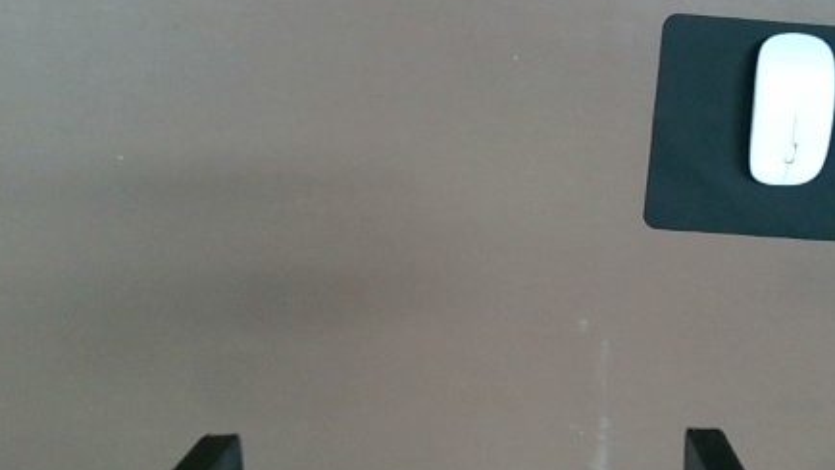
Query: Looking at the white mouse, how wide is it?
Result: 6.0 centimeters
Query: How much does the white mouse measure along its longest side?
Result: 11.0 centimeters
